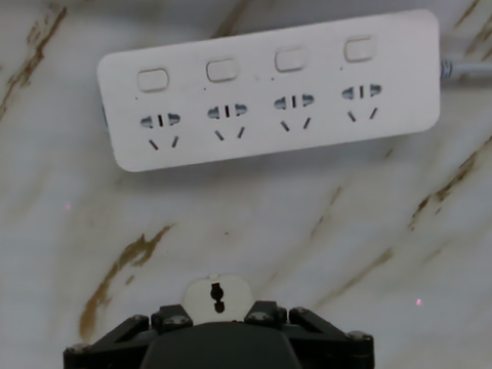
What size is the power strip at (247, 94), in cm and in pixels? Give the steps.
Actual size ≈ 20.7 cm
Opposite edges: (105, 115), (439, 67)
Size in the image = sqrt((439 - 105)^2 + (115 - 67)^2) = 337 px
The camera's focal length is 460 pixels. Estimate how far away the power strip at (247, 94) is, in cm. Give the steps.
Depth = focal length * actual size / size in the image = 460 * 20.7 / 337 = 28.3 cm
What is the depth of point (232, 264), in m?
0.345
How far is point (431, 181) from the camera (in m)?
0.335
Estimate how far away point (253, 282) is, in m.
0.349
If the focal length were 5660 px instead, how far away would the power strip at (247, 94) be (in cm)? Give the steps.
Depth = focal length * actual size / size in the image = 5660 * 20.7 / 337 = 347.7 cm
